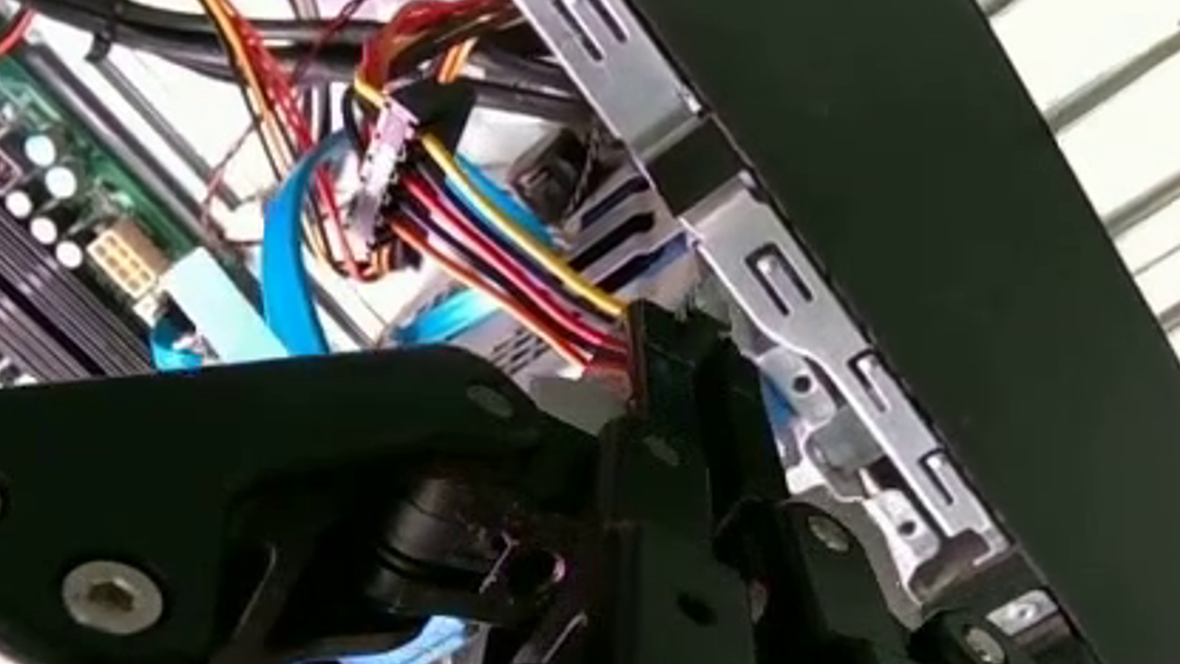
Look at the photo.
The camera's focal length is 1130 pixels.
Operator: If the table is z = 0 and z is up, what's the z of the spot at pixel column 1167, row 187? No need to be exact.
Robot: 0.00 metres
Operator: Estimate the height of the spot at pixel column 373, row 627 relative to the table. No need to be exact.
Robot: 0.24 metres
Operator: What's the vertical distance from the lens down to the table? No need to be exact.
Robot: 0.33 metres
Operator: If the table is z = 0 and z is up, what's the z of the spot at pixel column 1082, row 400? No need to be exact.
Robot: 0.17 metres
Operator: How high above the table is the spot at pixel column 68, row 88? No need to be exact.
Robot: 0.00 metres
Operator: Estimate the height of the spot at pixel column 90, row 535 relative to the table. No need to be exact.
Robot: 0.27 metres
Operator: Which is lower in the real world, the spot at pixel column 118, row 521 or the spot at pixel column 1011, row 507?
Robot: the spot at pixel column 1011, row 507
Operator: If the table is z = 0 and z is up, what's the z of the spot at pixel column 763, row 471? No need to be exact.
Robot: 0.21 metres
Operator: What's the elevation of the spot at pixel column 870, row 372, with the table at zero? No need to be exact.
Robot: 0.17 metres
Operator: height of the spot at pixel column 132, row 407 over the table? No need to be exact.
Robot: 0.25 metres
